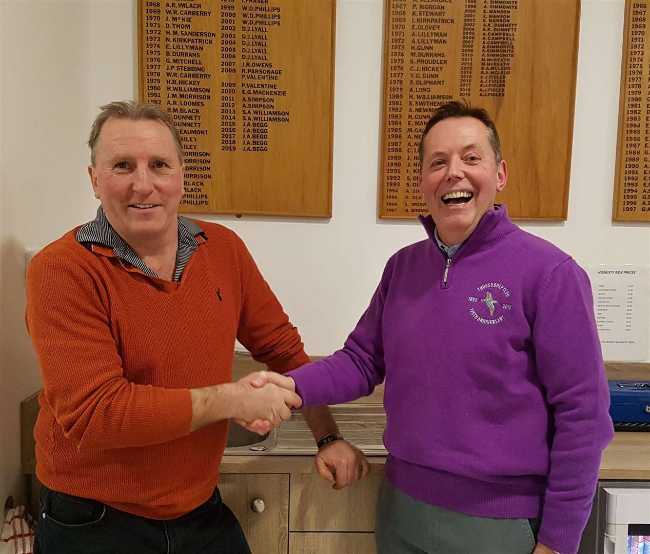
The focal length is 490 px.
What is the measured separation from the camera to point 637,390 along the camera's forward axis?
160 cm

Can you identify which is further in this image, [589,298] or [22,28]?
[22,28]

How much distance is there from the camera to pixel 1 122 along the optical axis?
127 centimetres

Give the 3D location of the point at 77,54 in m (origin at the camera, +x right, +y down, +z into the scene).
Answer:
(-0.86, -0.77, 1.71)

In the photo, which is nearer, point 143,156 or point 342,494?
point 143,156

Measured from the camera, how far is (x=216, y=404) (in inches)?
41.8

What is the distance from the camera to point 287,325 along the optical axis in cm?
142

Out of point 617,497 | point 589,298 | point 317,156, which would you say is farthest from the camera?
point 317,156

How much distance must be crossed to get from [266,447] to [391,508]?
0.40 meters

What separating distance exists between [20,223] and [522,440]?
4.58ft

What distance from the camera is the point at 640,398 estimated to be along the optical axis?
1.55 metres

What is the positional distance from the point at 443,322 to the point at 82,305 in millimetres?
748

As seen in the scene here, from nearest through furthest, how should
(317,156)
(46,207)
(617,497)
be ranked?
(617,497) → (46,207) → (317,156)

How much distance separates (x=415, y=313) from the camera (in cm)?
110

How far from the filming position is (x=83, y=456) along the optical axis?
3.46 feet

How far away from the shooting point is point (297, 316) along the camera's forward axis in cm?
190

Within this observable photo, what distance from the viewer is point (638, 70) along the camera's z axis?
180 cm

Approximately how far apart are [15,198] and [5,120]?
0.66ft

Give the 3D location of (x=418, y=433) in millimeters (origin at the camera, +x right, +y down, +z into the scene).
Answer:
(201, 337, 1062)

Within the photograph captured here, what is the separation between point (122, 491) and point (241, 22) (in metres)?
1.54

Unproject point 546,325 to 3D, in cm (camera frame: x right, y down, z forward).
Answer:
(43, 9, 96)

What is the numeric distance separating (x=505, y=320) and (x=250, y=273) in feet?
2.20

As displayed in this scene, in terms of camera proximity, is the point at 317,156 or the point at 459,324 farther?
the point at 317,156
